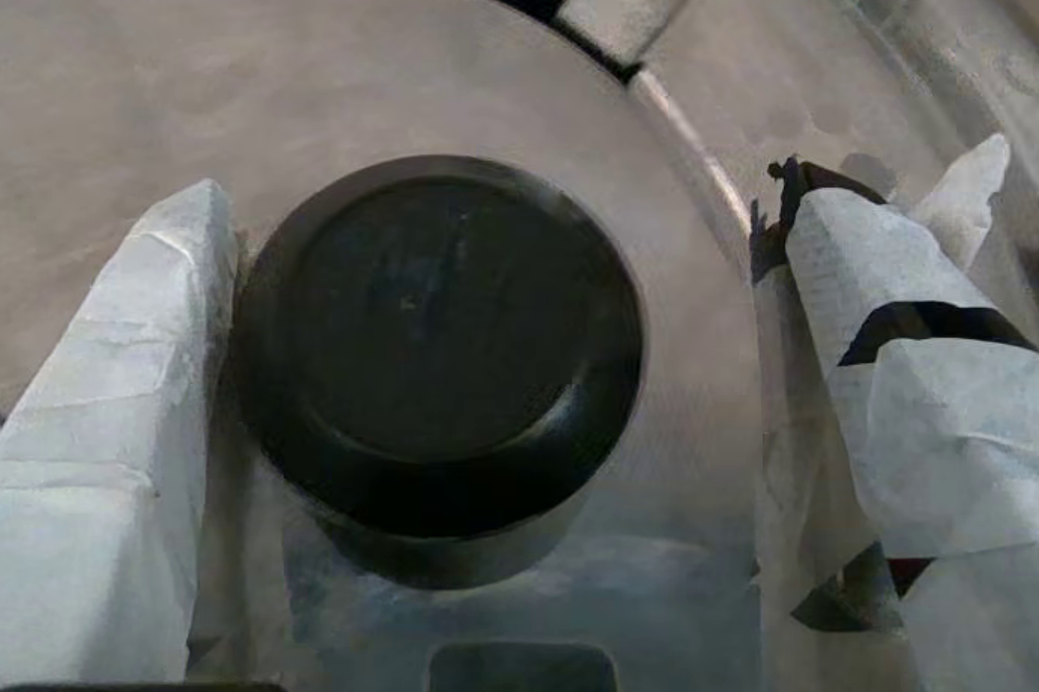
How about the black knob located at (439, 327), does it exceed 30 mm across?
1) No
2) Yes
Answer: 2
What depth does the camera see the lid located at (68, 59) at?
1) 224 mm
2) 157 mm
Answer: 2
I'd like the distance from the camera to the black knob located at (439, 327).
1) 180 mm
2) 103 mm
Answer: 2
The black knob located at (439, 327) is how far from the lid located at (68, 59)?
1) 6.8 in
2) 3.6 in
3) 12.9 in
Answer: 2
